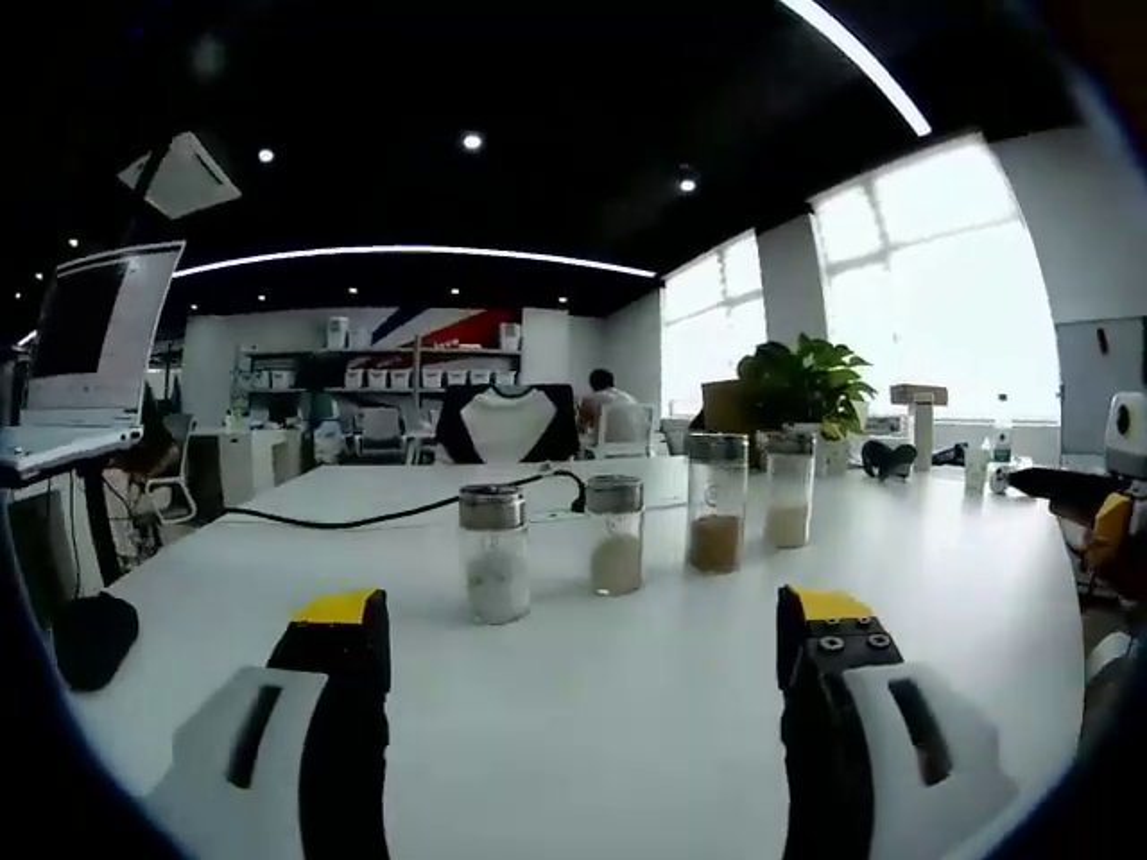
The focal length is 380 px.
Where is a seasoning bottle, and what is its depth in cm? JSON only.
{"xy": [719, 455], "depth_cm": 30.0}
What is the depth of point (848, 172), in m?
1.768
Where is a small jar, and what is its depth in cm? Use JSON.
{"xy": [491, 509], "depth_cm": 21.9}
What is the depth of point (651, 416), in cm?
284.1
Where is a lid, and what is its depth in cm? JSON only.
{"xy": [612, 493], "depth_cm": 27.1}
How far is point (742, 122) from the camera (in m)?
1.788
